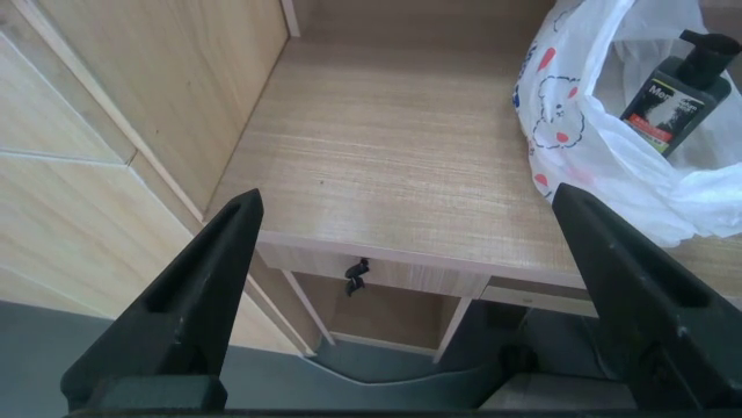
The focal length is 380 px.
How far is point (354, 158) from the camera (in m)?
0.392
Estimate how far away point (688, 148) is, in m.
0.349
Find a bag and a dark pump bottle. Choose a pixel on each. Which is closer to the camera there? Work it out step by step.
Bag: at (606, 40), depth ≈ 27.2 cm
Dark pump bottle: at (684, 91), depth ≈ 30.9 cm
Comparison: 27.2 < 30.9
Closer to the camera: bag
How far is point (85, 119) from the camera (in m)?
0.233
